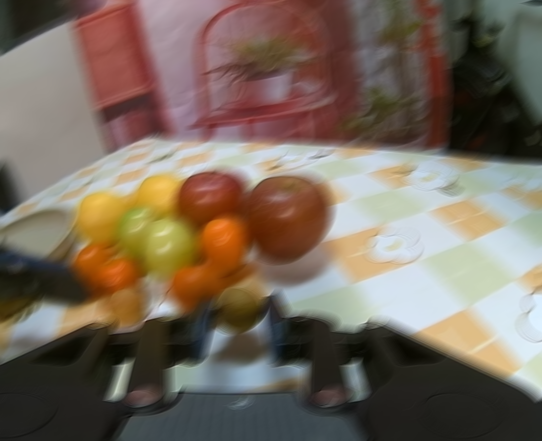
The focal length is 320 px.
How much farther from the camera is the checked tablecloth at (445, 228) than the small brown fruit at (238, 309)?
10.4 cm
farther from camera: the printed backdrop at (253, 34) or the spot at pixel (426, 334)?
the printed backdrop at (253, 34)
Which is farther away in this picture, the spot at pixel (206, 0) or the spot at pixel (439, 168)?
the spot at pixel (206, 0)
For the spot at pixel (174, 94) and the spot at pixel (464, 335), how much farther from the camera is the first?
72.3 cm
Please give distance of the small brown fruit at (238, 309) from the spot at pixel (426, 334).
11.0 cm
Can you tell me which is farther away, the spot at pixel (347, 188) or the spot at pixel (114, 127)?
the spot at pixel (114, 127)
